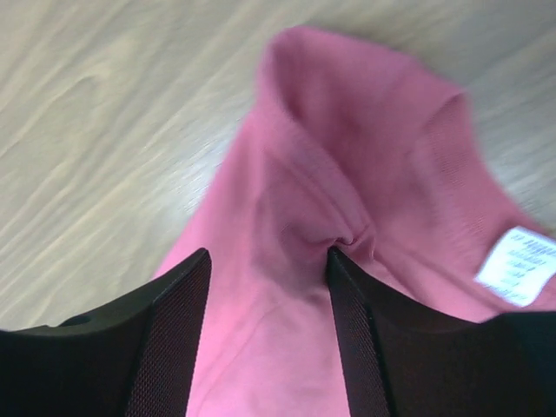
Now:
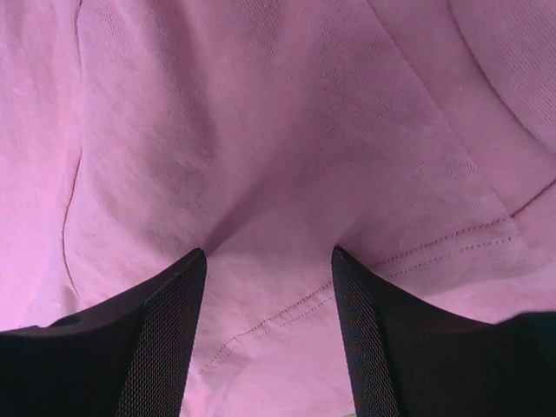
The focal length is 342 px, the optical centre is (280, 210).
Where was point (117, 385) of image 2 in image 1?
on the gripper
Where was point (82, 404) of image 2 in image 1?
on the gripper
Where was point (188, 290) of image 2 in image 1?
on the gripper
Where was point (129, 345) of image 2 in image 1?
on the gripper
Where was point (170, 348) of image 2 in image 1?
on the gripper
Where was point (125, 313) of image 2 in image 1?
on the gripper
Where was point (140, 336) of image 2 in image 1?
on the gripper
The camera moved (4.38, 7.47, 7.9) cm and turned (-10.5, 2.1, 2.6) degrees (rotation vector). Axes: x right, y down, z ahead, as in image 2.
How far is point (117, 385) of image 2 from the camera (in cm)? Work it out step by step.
Same point in image 1: it moves with the camera, so can't triangulate
Estimated depth ≈ 7.0 cm
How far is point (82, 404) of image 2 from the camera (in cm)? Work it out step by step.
Same point in image 1: it moves with the camera, so can't triangulate
Estimated depth ≈ 6.2 cm
